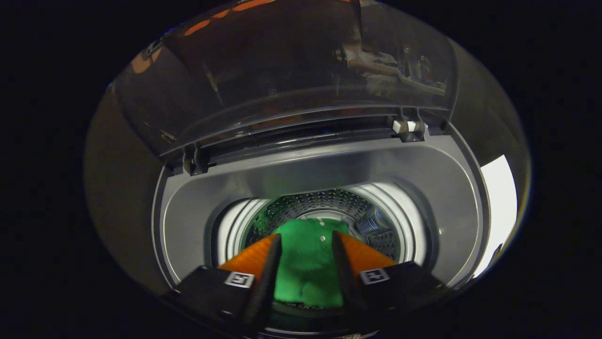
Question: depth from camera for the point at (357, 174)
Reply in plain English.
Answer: Its depth is about 15.0 cm.

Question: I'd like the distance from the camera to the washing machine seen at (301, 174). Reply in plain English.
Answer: Estimated at 14.6 cm.

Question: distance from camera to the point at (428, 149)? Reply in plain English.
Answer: Its depth is about 11.1 cm.

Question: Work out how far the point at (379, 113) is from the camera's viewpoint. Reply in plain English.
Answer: I'd say 11.9 cm.

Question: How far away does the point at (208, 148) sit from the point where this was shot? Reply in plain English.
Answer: 14.8 cm.

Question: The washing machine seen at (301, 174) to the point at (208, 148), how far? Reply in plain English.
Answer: I'd say 11.2 cm.

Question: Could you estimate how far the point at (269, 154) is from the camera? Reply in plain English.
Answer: I'd say 13.7 cm.

